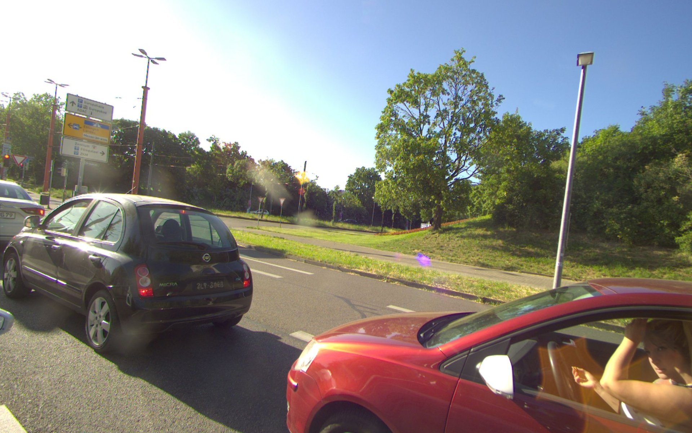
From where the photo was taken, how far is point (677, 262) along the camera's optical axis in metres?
14.5

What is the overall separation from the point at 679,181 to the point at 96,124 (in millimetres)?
30147

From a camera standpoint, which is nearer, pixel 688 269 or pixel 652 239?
pixel 688 269

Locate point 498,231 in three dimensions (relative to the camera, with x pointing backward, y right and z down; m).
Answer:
(-21.17, 8.97, 0.33)

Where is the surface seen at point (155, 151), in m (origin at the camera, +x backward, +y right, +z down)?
(-62.07, -33.46, -12.50)

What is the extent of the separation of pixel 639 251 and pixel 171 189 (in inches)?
2803

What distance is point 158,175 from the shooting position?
64.3 m

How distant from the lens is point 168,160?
6370 centimetres

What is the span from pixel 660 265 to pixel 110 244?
18805 millimetres

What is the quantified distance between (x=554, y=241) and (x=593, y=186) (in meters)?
3.59

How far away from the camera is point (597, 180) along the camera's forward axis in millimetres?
19305

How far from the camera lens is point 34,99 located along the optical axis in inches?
2679

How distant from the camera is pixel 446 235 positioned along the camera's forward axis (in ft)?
75.3

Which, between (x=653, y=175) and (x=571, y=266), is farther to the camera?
(x=653, y=175)

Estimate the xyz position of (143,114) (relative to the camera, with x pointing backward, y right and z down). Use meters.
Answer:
(-29.35, -16.84, -8.88)

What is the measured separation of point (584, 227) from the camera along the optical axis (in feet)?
61.2

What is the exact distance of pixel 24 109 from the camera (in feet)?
226

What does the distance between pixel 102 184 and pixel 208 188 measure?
17.9 meters

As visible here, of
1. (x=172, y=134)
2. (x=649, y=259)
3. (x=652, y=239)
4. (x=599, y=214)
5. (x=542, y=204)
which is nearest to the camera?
(x=649, y=259)

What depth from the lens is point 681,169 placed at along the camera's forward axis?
16384 millimetres

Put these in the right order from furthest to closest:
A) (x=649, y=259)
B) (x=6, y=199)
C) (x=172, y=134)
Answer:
1. (x=172, y=134)
2. (x=649, y=259)
3. (x=6, y=199)

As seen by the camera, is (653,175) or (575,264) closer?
(575,264)

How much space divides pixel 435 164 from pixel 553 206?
7042 millimetres
